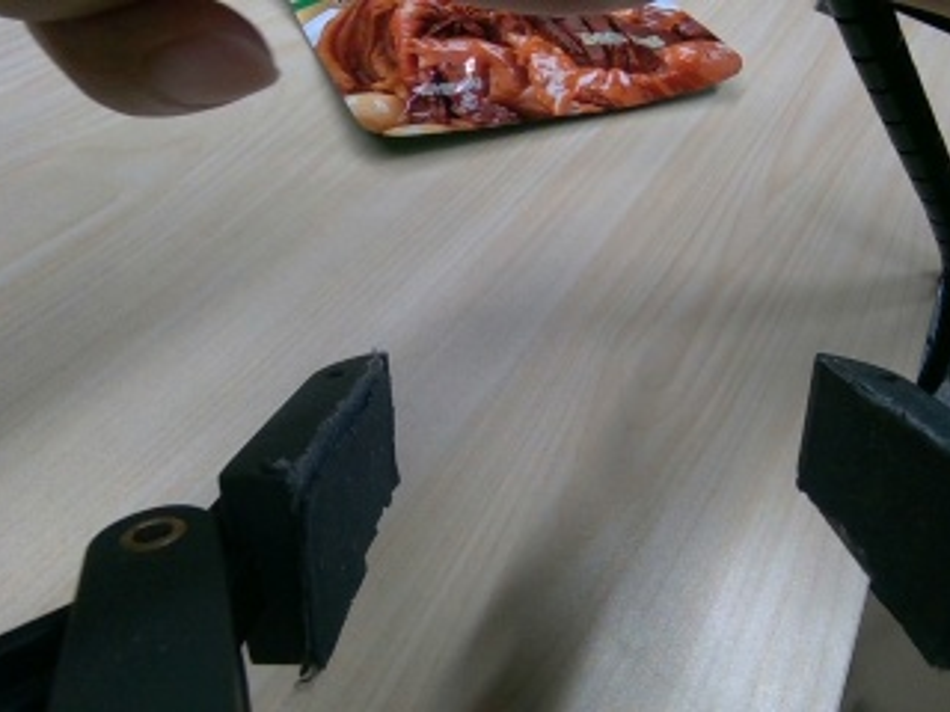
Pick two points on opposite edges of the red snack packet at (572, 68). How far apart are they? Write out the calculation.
Real span ≈ 16.1 cm
Edges: (325, 68), (740, 68)
Span in pixels = 740 − 325 = 415 px
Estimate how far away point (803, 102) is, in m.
0.28
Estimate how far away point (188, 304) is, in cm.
17.0
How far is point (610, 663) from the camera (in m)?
0.14
